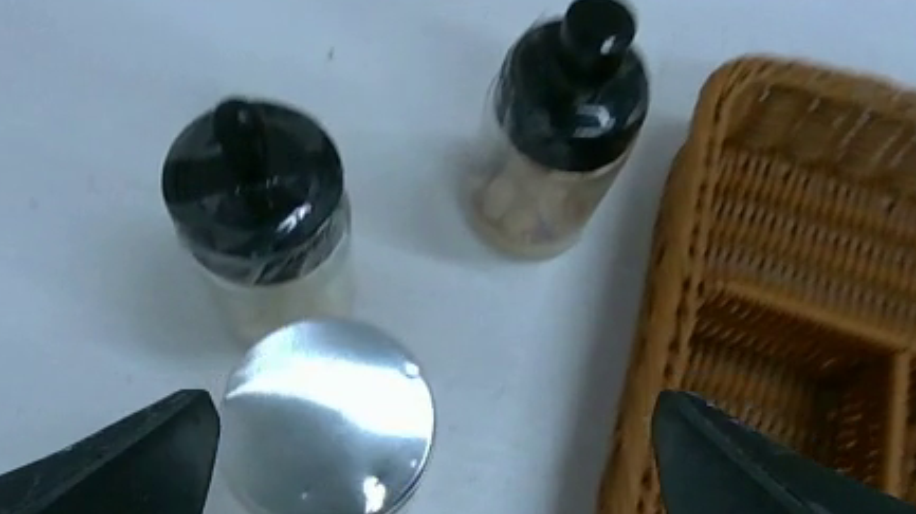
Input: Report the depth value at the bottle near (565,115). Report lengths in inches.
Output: I'd say 12.0 inches.
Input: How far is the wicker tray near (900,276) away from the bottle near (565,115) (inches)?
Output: About 8.6 inches apart.
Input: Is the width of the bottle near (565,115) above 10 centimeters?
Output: no
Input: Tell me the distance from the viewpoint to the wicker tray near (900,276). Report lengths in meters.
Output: Roughly 0.411 meters.
